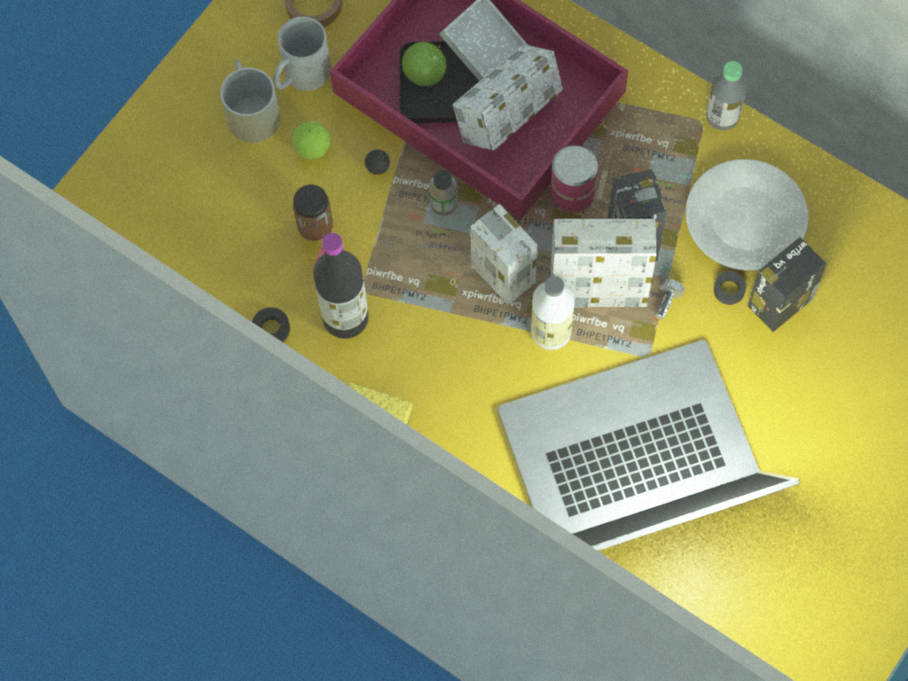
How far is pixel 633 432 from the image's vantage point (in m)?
3.259

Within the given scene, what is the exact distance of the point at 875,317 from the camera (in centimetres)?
333.7

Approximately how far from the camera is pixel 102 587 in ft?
12.831

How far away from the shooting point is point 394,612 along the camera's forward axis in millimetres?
3685

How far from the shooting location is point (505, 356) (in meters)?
3.323

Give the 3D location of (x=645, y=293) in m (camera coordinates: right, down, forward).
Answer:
(0.309, -0.076, 3.295)

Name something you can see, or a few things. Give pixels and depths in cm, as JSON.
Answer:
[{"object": "box", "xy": [605, 260], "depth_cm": 317.4}, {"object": "can", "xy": [574, 178], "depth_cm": 331.6}]

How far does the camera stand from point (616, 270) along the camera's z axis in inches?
126.47

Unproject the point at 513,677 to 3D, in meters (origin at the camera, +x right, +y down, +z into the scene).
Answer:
(0.102, 0.576, 3.502)

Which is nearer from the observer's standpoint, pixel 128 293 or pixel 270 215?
pixel 128 293

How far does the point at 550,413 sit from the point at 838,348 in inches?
18.99

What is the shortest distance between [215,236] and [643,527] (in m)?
0.902

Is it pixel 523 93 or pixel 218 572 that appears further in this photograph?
pixel 218 572

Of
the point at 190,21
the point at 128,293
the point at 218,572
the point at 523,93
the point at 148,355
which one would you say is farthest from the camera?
the point at 190,21

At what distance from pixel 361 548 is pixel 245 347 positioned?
2.391 feet

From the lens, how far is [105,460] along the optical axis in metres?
4.004

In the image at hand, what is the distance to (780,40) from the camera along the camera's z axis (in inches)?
142.23

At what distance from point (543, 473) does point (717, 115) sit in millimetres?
683
